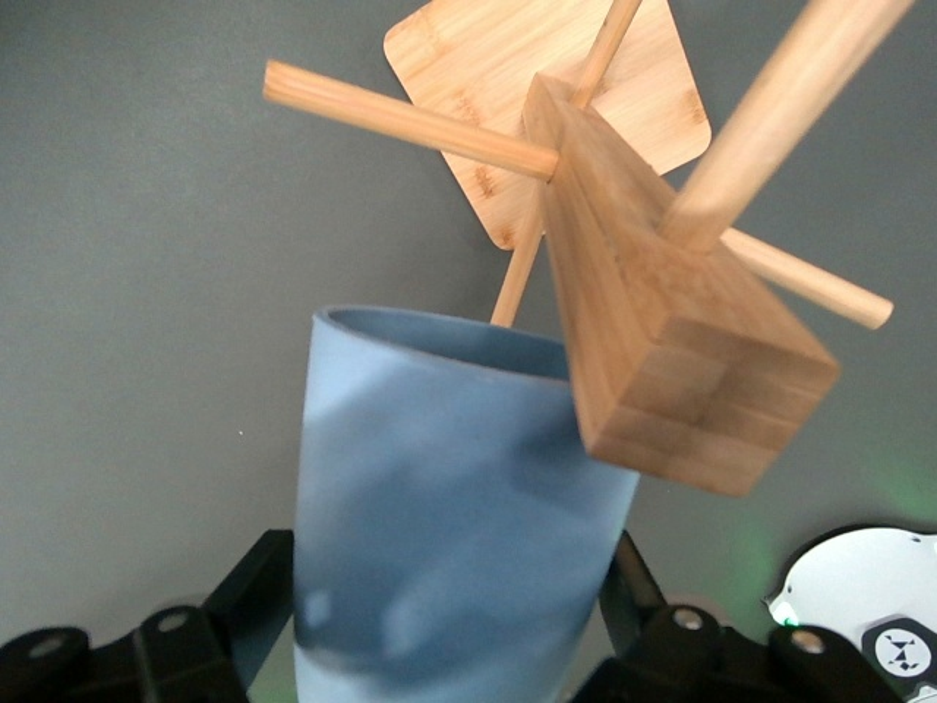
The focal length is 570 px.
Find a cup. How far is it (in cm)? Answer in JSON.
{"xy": [460, 523], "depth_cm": 10.1}
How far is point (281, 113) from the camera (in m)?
0.377
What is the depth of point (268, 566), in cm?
13.5
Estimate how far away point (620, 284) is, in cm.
9.2
